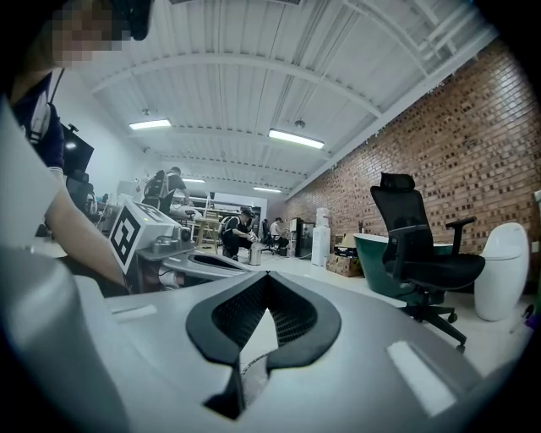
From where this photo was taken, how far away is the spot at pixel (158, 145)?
About 2.9 meters.
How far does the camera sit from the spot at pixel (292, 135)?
About 2.2 meters.
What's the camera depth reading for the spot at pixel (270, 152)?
About 3.5 meters.
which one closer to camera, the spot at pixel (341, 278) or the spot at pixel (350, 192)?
The spot at pixel (341, 278).
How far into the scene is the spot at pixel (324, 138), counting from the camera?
About 2.6 meters.
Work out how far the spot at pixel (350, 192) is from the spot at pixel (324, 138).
About 1.4 meters.
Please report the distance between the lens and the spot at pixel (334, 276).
About 1.8 meters.
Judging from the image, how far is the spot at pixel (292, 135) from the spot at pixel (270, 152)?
About 1.3 meters.
